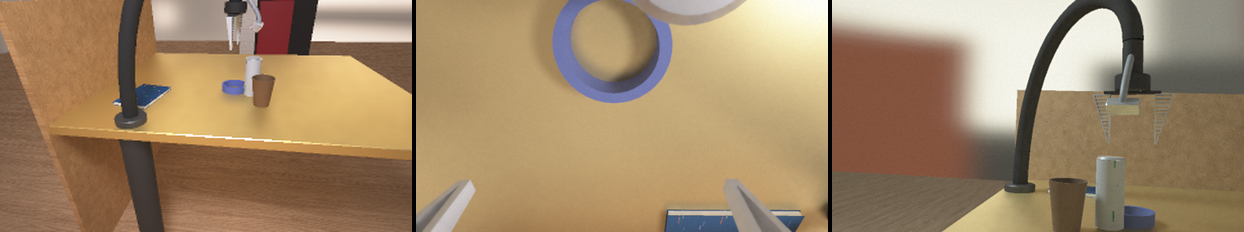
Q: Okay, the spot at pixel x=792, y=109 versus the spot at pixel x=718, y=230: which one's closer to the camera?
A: The spot at pixel x=792, y=109
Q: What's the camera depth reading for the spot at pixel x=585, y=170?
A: About 0.300 m
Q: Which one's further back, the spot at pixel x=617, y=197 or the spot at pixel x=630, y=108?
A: The spot at pixel x=617, y=197
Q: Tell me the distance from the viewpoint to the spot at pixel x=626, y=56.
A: About 0.223 m
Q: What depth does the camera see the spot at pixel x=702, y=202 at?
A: About 0.328 m
